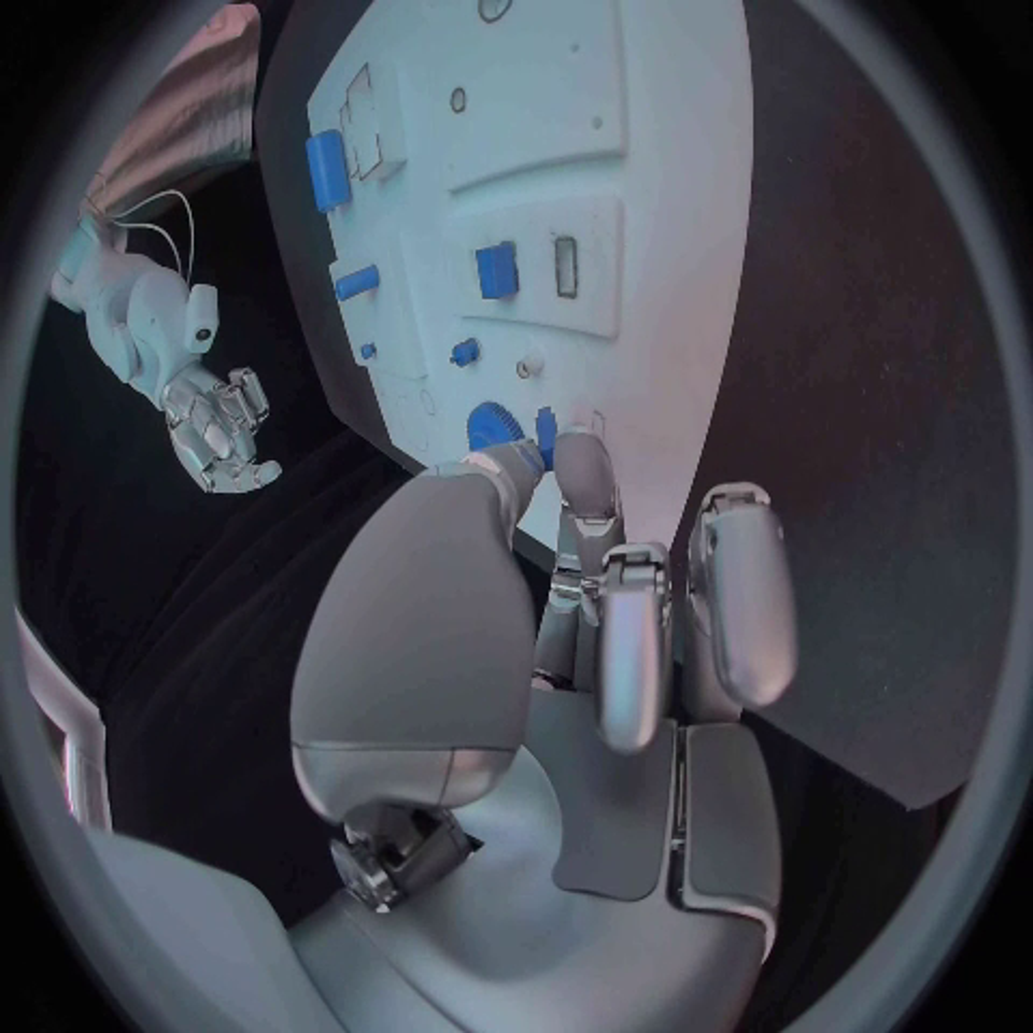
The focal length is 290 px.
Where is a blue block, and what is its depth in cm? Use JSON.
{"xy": [496, 267], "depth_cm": 12.5}
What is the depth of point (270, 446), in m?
0.811
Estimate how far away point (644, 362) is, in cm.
12.8
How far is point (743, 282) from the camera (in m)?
0.082
